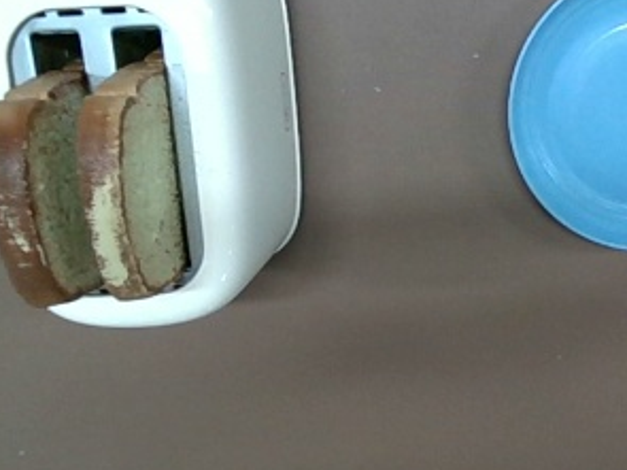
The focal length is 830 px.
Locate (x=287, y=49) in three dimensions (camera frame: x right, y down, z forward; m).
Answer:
(-0.016, -0.124, 0.559)

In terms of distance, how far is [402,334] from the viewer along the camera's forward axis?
0.621 m

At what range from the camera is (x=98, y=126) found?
38.2cm

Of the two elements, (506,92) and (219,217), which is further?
(506,92)

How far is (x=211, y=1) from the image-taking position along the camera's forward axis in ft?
1.414

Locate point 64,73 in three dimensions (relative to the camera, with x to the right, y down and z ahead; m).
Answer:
(-0.123, -0.082, 0.441)

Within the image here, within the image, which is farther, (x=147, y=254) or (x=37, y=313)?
(x=37, y=313)

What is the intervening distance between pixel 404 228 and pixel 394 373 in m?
0.114

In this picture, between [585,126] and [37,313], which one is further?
[37,313]

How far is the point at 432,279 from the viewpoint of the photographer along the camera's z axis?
1.989 ft

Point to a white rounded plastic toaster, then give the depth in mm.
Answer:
(215, 105), 439 mm

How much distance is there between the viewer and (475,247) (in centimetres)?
59.5

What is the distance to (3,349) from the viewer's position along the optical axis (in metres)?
0.678

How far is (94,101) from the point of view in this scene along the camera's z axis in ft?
1.285

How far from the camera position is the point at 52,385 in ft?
2.229

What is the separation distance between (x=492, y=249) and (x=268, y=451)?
0.783 ft

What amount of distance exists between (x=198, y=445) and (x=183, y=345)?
8.4 cm

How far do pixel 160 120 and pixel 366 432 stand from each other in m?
0.325
